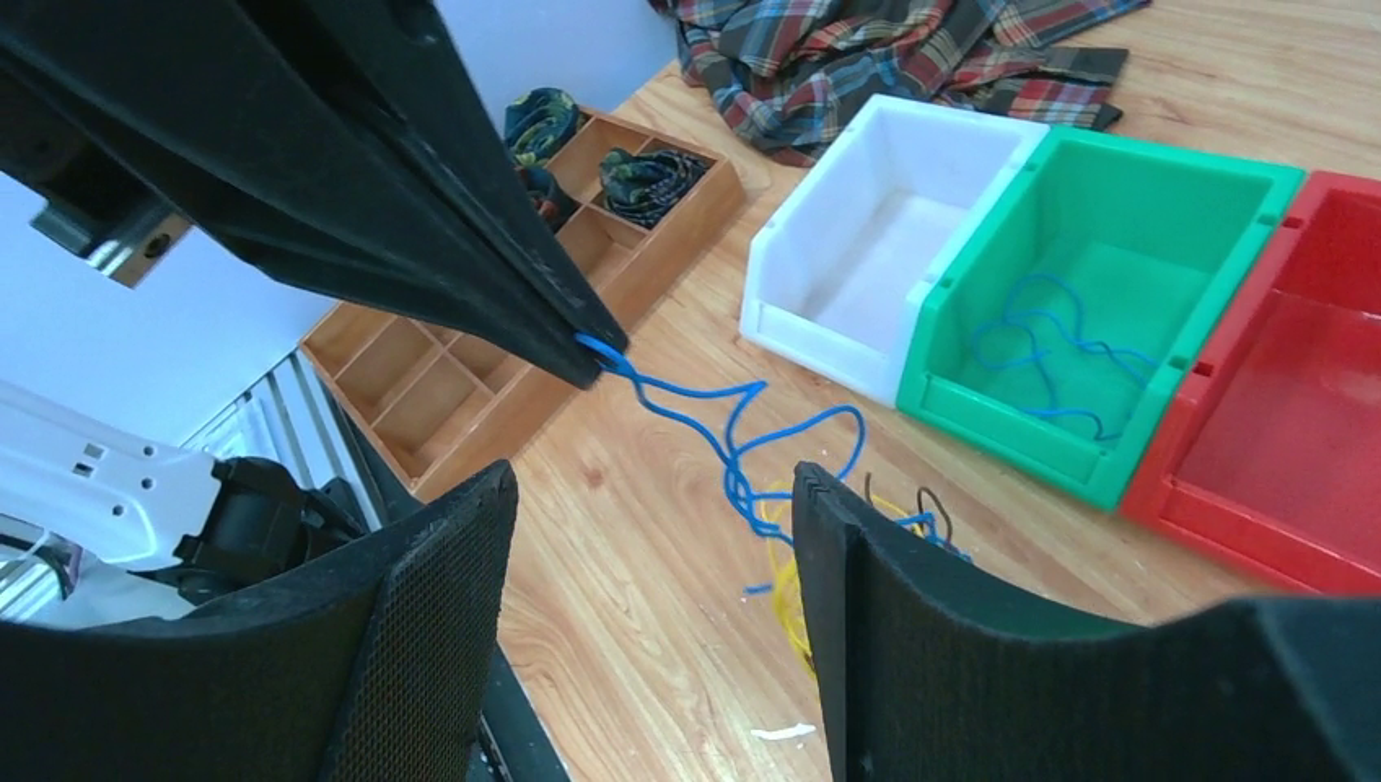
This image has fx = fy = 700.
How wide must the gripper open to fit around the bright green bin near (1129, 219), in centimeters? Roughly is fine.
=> 12 cm
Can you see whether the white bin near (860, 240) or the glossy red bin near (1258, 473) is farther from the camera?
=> The white bin
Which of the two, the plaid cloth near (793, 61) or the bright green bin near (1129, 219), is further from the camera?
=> The plaid cloth
